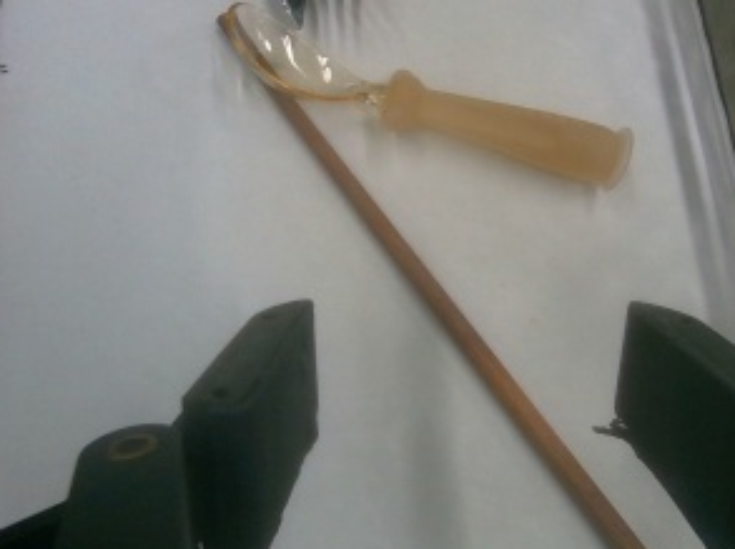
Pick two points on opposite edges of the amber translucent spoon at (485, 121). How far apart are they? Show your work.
Physical size ≈ 13.5 cm
Edges: (229, 37), (624, 167)
Size in pixels = √((624 − 229)² + (167 − 37)²) = 416 px
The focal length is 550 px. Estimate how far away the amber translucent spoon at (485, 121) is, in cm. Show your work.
Distance = focal length × physical size / size in pixels = 550 × 13.5 / 416 = 17.8 cm
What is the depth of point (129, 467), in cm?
6.2
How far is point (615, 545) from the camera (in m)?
0.163
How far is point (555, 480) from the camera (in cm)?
16.5
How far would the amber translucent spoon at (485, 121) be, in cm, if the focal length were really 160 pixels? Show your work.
Distance = focal length × physical size / size in pixels = 160 × 13.5 / 416 = 5.2 cm
